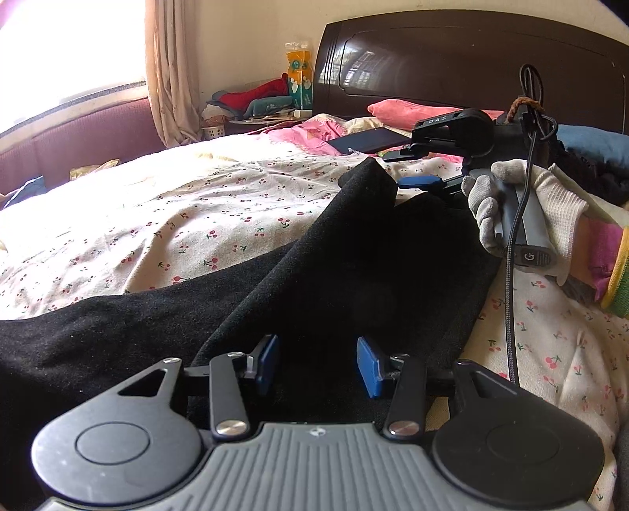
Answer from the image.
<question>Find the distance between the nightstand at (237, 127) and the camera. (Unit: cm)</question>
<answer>~155.8 cm.</answer>
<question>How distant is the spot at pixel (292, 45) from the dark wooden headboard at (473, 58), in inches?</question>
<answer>~43.1 in.</answer>
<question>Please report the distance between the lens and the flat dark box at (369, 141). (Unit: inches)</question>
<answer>~30.9 in.</answer>
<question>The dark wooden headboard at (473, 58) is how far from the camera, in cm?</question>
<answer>~73.1 cm.</answer>
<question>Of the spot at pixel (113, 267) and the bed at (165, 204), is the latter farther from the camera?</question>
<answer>Yep.</answer>
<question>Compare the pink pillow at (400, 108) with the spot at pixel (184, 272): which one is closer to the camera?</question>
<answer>The spot at pixel (184, 272).</answer>
